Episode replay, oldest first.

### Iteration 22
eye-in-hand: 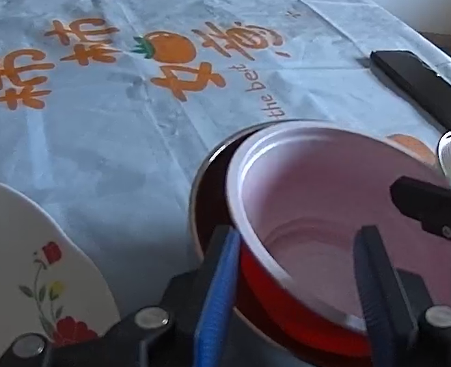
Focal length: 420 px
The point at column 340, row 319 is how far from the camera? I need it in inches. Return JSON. {"answer_in": 4.4}

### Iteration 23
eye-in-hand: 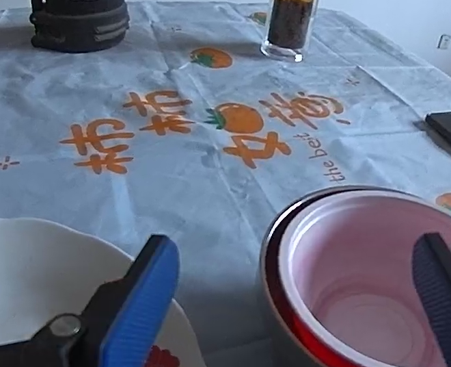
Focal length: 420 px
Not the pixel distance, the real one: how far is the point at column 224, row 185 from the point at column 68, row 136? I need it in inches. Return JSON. {"answer_in": 5.5}
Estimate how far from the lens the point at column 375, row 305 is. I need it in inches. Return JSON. {"answer_in": 8.4}
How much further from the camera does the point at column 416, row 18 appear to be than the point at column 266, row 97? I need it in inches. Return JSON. {"answer_in": 64.9}

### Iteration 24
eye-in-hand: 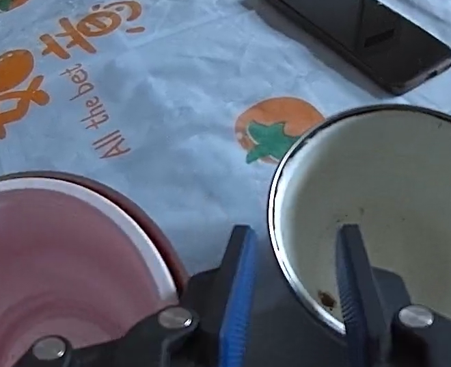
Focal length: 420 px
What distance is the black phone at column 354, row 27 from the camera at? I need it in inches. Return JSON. {"answer_in": 10.9}
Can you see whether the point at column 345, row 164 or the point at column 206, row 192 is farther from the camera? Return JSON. {"answer": "point at column 206, row 192"}

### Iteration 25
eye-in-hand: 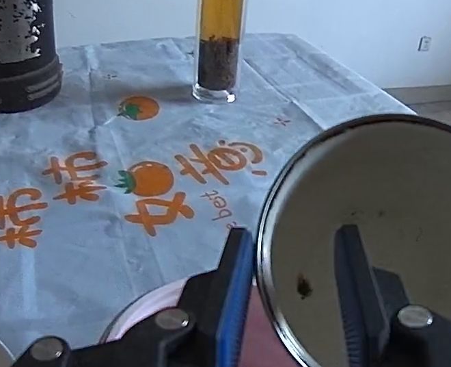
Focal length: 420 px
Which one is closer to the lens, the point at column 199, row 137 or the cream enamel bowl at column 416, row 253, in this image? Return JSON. {"answer": "cream enamel bowl at column 416, row 253"}
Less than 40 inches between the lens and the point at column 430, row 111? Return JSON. {"answer": false}
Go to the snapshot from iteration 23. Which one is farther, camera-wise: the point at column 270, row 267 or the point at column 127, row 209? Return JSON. {"answer": "point at column 127, row 209"}
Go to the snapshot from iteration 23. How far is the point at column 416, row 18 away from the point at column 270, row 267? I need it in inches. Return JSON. {"answer_in": 94.2}

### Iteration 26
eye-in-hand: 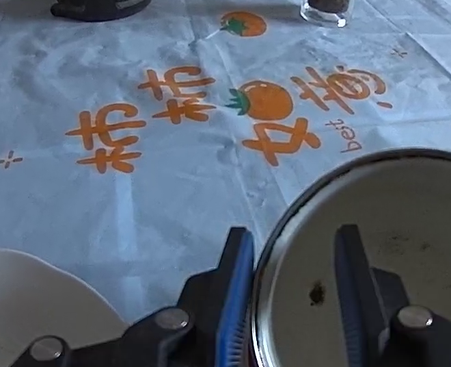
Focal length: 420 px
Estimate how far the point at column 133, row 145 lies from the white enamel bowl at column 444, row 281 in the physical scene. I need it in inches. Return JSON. {"answer_in": 8.9}
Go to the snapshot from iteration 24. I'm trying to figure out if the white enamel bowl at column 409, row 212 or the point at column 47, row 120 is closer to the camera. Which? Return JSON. {"answer": "white enamel bowl at column 409, row 212"}

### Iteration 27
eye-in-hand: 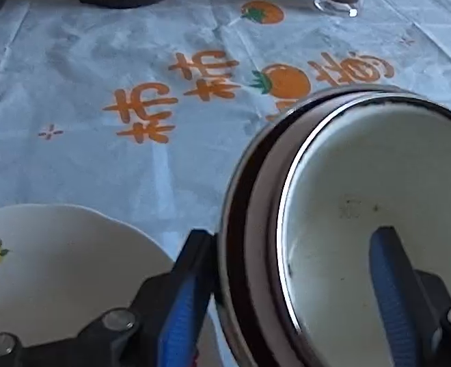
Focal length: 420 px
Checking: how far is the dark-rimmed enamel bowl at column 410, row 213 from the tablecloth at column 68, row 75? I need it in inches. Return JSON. {"answer_in": 13.0}
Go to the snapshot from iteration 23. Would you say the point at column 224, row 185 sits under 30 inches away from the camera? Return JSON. {"answer": true}
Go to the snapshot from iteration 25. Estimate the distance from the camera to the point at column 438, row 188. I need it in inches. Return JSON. {"answer_in": 5.8}
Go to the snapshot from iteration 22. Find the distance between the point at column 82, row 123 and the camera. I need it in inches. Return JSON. {"answer_in": 10.0}
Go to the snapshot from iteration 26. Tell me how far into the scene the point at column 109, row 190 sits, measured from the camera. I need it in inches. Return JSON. {"answer_in": 10.7}
